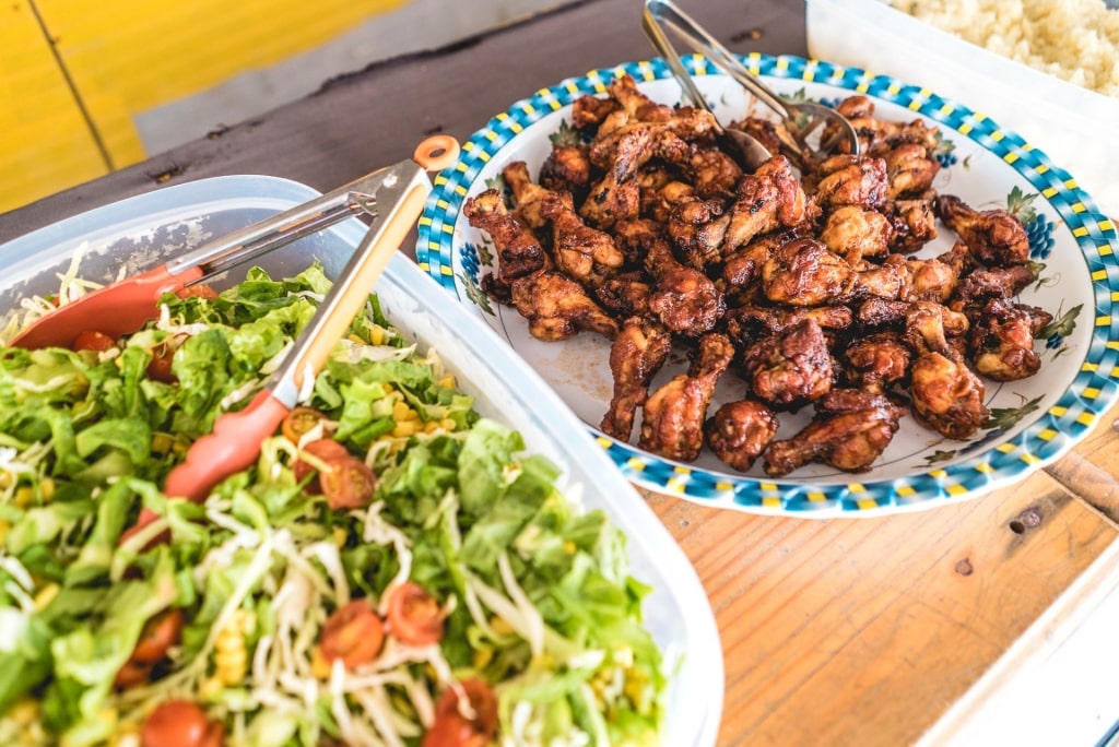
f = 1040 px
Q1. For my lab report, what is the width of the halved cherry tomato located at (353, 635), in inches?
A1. 0.9 inches

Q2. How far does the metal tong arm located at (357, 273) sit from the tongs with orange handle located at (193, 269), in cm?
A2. 11.2 centimeters

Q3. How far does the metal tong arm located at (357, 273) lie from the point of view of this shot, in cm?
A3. 47.6 centimeters

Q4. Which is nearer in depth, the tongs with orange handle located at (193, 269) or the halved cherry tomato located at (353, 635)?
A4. The halved cherry tomato

